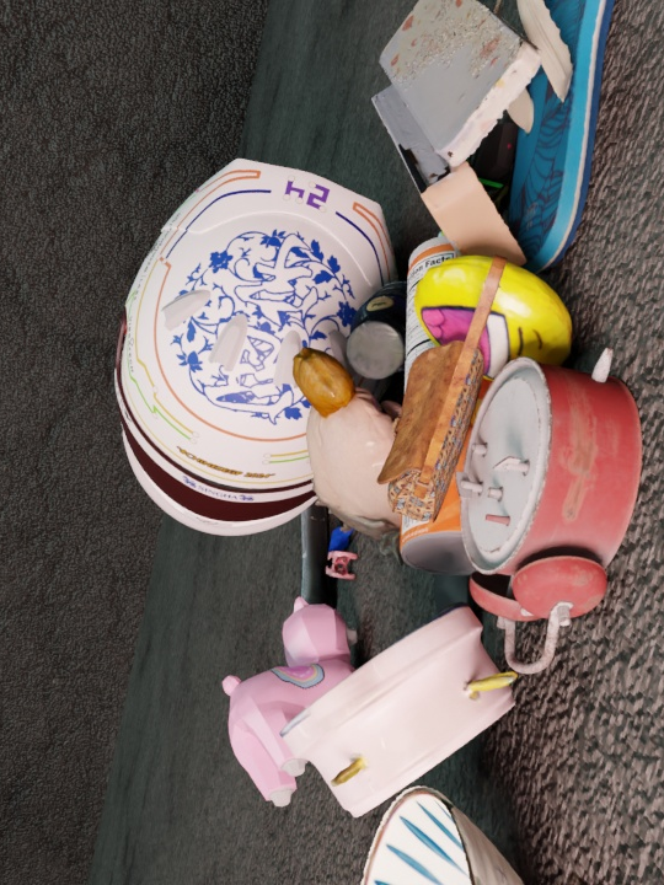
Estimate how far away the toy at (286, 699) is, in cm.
85.5
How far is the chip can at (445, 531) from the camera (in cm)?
70.2
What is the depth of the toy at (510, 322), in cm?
62.4
